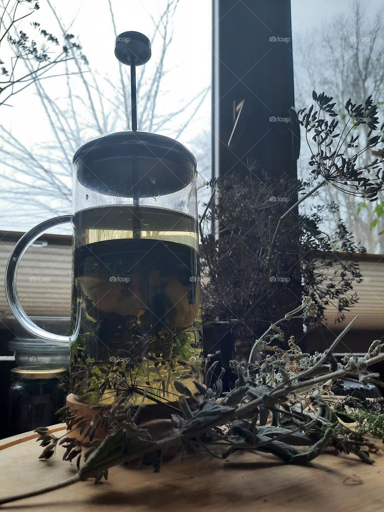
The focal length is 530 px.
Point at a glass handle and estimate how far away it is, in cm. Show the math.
Location: (13, 289)
Endpoints: (27, 231), (42, 339)
Apparent size = √((42 - 27)² + (339 - 231)²) = 109 px
Actual size ≈ 8.8 cm
Distance from the camera = focal length × actual size / apparent size = 530 × 8.8 / 109 = 42.8 cm
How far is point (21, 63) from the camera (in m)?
0.695
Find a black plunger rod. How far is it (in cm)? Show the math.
Location: (133, 97)
Endpoints: (133, 62), (134, 131)
Apparent size = √((134 - 133)² + (131 - 62)²) = 69 px
Actual size ≈ 5.5 cm
Distance from the camera = focal length × actual size / apparent size = 530 × 5.5 / 69 = 42.2 cm
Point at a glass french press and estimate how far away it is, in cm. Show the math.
Location: (128, 262)
Endpoints: (131, 400), (133, 32)
Apparent size = √((133 - 131)² + (400 - 32)²) = 368 px
Actual size ≈ 26.8 cm
Distance from the camera = focal length × actual size / apparent size = 530 × 26.8 / 368 = 38.6 cm
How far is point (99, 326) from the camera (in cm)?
37.1
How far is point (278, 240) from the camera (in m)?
0.615
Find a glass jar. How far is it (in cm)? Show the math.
Location: (34, 398)
Endpoints: (18, 433), (47, 369)
Apparent size = √((47 - 18)² + (433 - 369)²) = 70 px
Actual size ≈ 7.3 cm
Distance from the camera = focal length × actual size / apparent size = 530 × 7.3 / 70 = 55.3 cm
